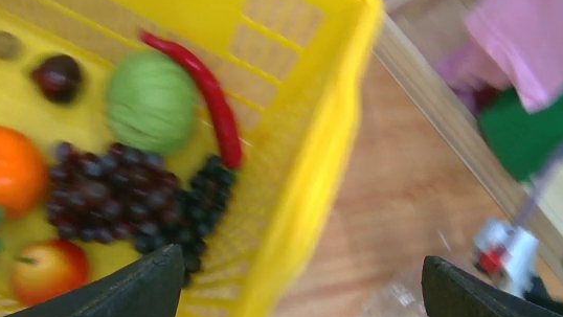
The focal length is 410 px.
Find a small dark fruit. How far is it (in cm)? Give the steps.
Pixel: (57, 76)
Endpoints: (43, 95), (76, 62)
Size in the image = √((76 - 43)² + (95 - 62)²) = 47 px
Real size ≈ 4.7 cm
Depth = focal length · real size / size in the image = 410 · 4.7 / 47 = 41.0 cm
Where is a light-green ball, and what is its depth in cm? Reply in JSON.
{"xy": [150, 100], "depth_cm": 35.9}
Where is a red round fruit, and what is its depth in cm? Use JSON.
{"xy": [50, 267], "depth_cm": 32.7}
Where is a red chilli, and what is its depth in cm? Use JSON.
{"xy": [207, 89], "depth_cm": 40.0}
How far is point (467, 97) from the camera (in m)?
0.550
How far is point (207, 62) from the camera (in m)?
0.399
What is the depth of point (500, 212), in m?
0.582
